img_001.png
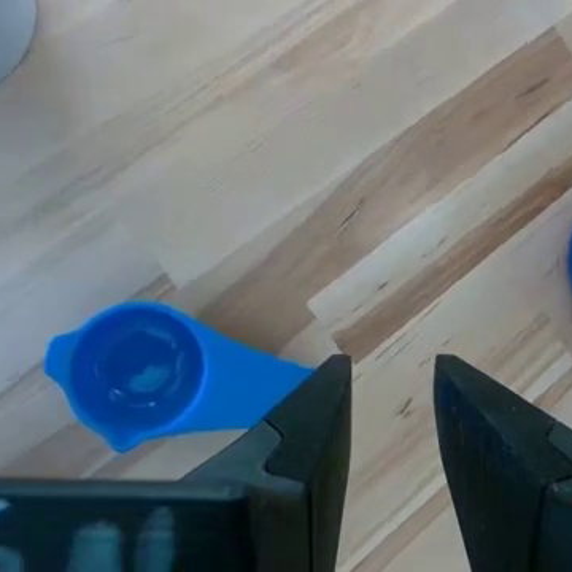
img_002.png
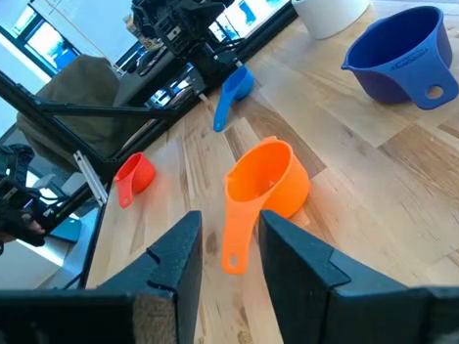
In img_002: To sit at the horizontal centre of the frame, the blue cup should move left.
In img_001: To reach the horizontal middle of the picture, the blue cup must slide right.
